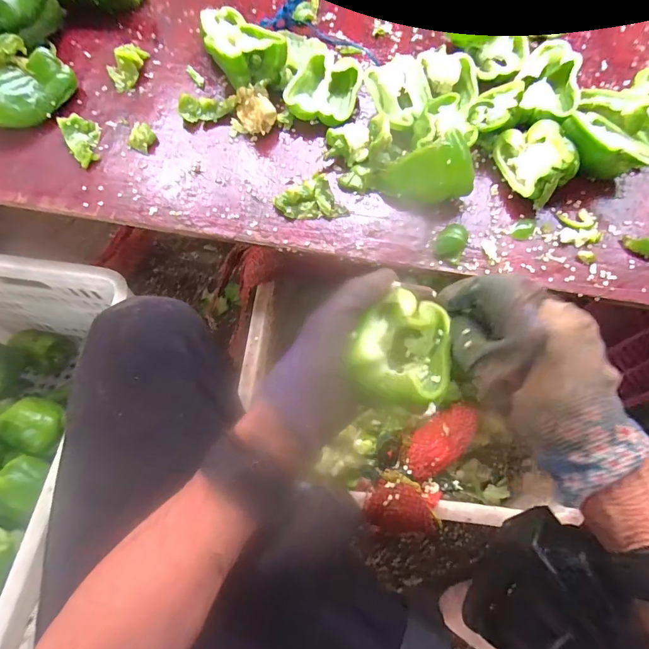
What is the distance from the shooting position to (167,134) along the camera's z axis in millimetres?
482

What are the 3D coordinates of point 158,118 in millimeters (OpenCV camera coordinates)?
(-211, -262, 494)

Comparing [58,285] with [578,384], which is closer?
[578,384]

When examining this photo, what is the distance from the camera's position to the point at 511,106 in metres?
0.416

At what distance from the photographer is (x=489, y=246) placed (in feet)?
1.313

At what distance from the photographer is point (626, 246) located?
1.280 ft

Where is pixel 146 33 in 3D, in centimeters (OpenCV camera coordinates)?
(-26.0, -42.5, 56.8)

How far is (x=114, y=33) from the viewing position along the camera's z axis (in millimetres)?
562

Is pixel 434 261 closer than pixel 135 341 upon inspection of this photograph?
No

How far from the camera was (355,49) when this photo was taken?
1.744ft

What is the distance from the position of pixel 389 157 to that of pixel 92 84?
1.347ft

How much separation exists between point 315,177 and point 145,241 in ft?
1.499

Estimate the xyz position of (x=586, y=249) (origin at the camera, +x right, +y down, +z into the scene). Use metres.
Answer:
(0.264, -0.076, 0.391)

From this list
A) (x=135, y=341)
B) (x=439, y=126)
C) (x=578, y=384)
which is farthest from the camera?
(x=439, y=126)

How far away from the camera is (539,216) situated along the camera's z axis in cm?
41.0

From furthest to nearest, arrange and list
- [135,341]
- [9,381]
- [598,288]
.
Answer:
[9,381] > [598,288] > [135,341]

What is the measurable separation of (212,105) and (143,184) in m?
0.136

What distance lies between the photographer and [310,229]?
420mm

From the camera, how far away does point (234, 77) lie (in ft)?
1.490

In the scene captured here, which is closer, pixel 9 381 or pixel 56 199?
pixel 56 199

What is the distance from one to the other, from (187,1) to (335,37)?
24.6 centimetres

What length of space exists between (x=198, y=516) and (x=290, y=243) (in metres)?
0.274

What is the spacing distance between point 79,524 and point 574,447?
29.8cm
